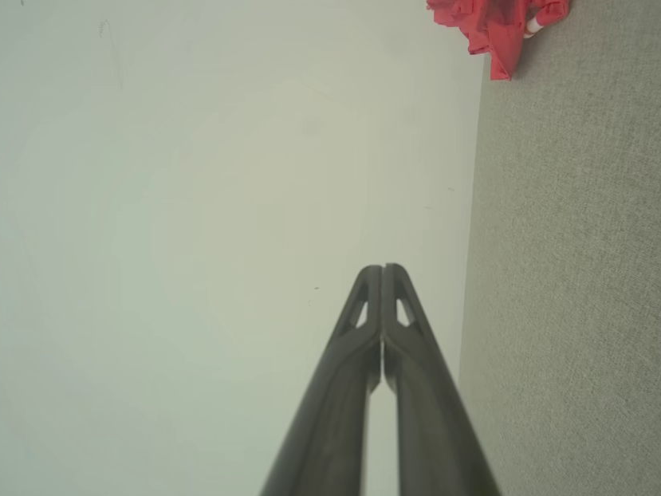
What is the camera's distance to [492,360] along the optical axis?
0.379 m

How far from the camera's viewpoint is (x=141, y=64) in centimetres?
60.0

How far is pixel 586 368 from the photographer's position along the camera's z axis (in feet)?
0.704

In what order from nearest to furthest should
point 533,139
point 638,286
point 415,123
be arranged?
point 638,286 → point 533,139 → point 415,123

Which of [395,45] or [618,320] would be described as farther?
[395,45]

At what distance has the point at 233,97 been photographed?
0.613 meters

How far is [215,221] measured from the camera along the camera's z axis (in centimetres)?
65.2

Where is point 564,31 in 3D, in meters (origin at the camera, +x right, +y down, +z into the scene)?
(0.160, -0.150, 0.249)

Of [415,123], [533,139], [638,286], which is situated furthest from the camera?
[415,123]

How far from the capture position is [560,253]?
248mm

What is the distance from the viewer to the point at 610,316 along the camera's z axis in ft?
0.636

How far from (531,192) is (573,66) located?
0.097 metres

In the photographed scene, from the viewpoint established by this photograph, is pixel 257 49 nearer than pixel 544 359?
No

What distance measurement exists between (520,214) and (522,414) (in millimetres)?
173

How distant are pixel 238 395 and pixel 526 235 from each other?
59.1 cm

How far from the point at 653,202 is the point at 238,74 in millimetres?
573

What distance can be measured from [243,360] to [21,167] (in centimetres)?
43.6

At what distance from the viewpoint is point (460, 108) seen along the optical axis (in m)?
0.588

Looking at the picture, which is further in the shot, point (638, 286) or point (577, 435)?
point (577, 435)

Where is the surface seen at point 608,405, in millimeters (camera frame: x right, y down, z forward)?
(157, 89, 193)

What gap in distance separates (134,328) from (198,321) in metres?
0.109

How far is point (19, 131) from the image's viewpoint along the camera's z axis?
0.628 m

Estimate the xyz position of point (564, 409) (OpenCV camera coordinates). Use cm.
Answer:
(15.8, 11.0, 23.8)
